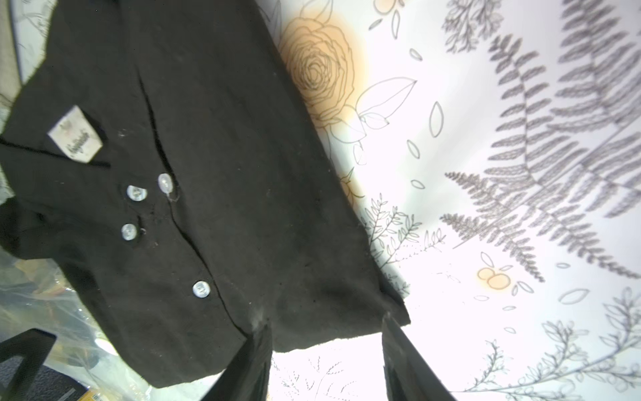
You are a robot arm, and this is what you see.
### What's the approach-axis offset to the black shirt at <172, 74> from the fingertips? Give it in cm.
about 5.1 centimetres

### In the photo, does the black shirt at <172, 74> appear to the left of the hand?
yep

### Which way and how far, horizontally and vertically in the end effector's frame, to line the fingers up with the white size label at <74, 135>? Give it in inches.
left: 6.2 inches, up: 2.4 inches

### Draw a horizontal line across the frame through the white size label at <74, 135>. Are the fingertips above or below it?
below

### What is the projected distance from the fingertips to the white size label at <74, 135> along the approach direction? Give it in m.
about 0.079 metres

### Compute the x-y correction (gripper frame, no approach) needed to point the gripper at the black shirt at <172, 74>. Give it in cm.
left: 6.9 centimetres, up: 9.1 centimetres

